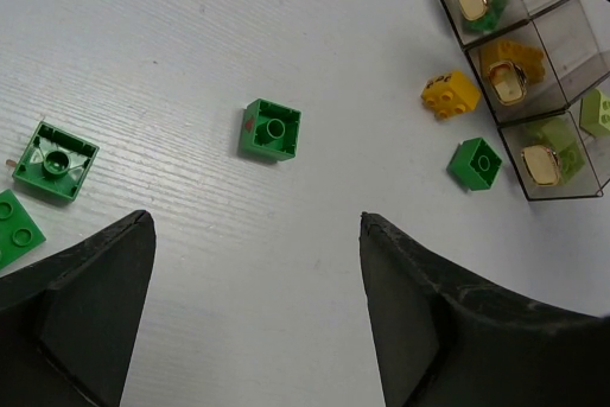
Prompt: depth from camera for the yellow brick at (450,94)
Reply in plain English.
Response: I'd say 37.1 centimeters.

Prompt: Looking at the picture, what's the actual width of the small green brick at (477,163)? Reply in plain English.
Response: That'd be about 4.0 centimeters.

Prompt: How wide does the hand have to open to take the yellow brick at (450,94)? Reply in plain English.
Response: About 4.2 centimeters across.

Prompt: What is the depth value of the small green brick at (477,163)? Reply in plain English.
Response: Around 38.5 centimeters.

